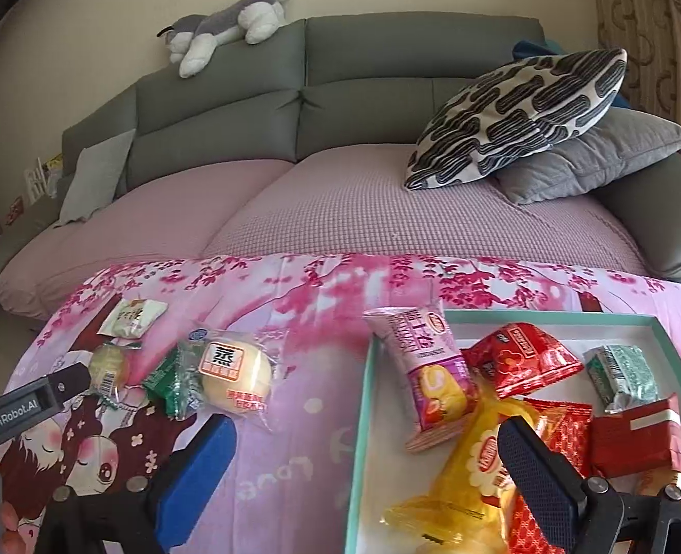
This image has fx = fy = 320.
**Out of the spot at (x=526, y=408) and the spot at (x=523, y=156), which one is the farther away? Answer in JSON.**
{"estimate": "spot at (x=523, y=156)"}

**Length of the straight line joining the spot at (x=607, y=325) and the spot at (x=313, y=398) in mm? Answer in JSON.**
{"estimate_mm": 277}

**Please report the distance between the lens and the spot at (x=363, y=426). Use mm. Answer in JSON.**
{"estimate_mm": 179}

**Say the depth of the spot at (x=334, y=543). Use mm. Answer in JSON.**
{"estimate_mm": 138}

